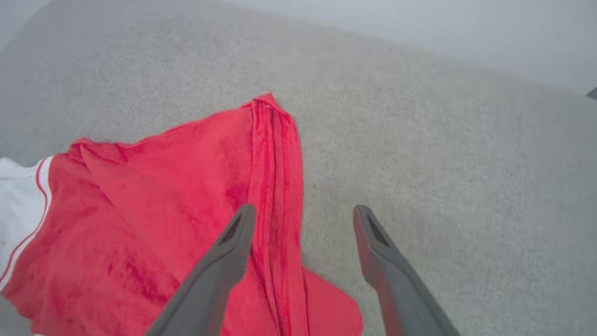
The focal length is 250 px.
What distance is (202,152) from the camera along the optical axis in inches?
9.86

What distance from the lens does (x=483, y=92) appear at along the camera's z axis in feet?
0.853

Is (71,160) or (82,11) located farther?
(82,11)

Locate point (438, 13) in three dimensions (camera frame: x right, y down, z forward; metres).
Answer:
(0.217, -0.240, 0.376)

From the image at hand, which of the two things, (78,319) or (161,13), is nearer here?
(78,319)

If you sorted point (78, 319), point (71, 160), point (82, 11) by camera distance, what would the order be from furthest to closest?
point (82, 11) > point (71, 160) > point (78, 319)

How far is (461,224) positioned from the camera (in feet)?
0.679

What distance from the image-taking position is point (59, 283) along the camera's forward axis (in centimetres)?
22.5

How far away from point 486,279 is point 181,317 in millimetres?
227

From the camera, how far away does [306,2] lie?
1.469 ft

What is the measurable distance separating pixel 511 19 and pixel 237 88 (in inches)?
15.69

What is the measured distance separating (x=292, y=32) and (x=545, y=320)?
1.249ft

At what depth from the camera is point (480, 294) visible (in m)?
0.188

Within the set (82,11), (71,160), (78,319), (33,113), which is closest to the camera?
(78,319)

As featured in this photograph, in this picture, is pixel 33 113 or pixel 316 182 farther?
pixel 33 113

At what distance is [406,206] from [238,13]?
13.32 inches

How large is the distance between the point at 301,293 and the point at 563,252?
0.218m

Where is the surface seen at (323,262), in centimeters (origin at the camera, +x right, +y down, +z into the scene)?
(2.1, 7.9, 20.8)

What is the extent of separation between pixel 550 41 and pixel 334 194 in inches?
16.12

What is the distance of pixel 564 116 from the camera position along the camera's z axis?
243mm

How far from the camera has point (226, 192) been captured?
0.733ft

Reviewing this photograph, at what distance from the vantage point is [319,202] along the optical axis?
22.5 cm

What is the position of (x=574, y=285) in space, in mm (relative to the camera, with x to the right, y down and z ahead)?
(220, 93, 184)
